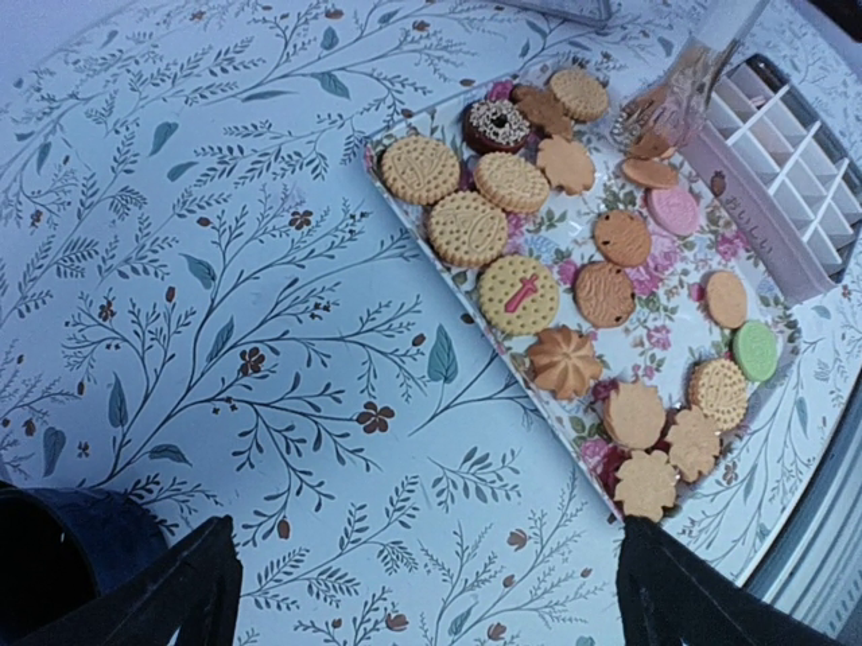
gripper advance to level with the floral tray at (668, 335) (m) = 0.18
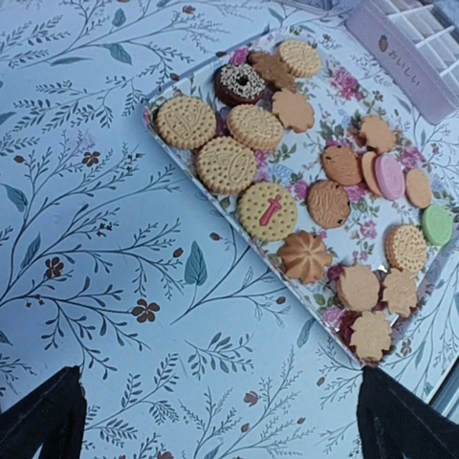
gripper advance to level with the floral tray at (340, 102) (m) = 0.27
